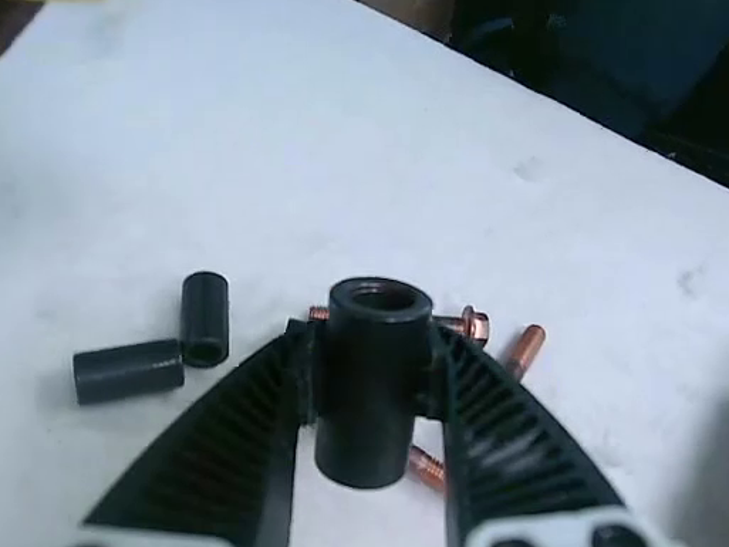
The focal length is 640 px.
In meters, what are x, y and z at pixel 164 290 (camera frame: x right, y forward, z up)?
(-0.085, 0.280, -0.007)

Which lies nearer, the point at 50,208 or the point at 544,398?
the point at 544,398

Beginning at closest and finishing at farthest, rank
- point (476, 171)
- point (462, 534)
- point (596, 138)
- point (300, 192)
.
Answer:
1. point (462, 534)
2. point (300, 192)
3. point (476, 171)
4. point (596, 138)

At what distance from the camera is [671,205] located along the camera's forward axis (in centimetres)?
41.4

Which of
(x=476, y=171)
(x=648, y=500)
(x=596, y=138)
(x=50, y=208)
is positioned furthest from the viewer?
(x=596, y=138)

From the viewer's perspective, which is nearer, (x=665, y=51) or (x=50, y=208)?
(x=50, y=208)

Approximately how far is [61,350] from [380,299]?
0.539ft

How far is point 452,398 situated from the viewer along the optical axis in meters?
0.110

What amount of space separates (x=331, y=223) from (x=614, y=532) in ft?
0.878

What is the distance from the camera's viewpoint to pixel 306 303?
0.288 metres

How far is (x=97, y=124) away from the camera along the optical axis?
0.368 m

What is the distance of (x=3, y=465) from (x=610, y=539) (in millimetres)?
198

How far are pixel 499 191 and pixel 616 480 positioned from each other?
199 mm

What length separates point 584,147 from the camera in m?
0.459

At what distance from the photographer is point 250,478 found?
9.2 cm

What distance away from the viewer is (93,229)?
303 millimetres

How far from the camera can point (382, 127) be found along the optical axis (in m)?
0.427

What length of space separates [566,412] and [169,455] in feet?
0.668

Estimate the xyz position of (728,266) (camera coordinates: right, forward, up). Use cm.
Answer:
(21.7, 36.9, 0.4)

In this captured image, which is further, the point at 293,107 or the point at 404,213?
the point at 293,107

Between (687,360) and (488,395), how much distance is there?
233mm

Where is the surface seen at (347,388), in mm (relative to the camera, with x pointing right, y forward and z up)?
(-3, 123, -22)

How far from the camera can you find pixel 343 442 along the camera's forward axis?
0.420 ft
